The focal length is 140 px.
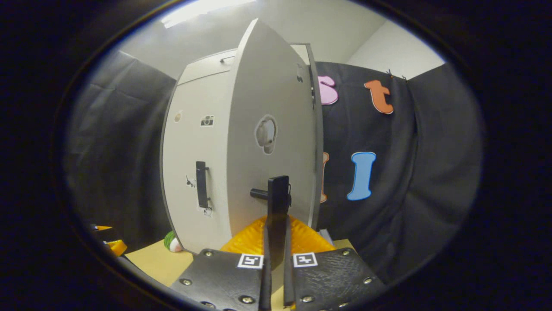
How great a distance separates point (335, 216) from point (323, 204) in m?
0.127

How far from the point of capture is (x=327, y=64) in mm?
684

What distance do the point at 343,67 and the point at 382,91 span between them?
0.329 m

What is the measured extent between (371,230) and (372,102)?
0.980 metres

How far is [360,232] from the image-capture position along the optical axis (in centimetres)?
69.8

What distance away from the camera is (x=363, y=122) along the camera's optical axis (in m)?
0.662

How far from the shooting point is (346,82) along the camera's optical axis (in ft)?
2.192

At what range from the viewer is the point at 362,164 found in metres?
0.672

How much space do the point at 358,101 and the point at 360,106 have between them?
0.120 feet

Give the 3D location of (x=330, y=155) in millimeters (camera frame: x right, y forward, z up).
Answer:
(288, 698, 22)

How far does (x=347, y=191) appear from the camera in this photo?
69.4cm

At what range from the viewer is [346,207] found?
0.701m

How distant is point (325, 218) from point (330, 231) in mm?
132

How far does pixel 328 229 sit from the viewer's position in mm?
727

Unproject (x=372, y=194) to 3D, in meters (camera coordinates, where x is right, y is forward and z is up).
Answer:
(0.579, 0.669, -0.242)

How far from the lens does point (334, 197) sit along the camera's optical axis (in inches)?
27.89

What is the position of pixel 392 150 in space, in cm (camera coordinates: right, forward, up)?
(71.4, 63.2, 6.2)

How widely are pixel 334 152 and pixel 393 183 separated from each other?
490 mm
